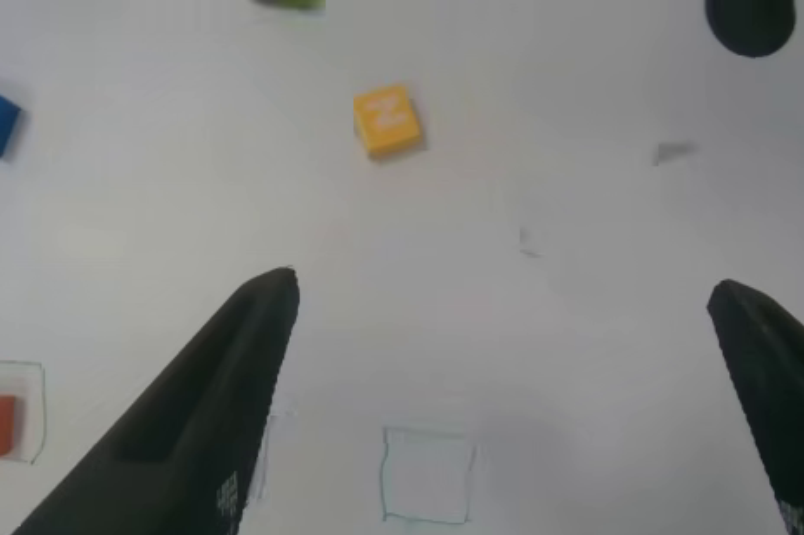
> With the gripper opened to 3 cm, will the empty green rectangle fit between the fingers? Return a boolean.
false
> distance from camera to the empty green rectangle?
30.7 cm
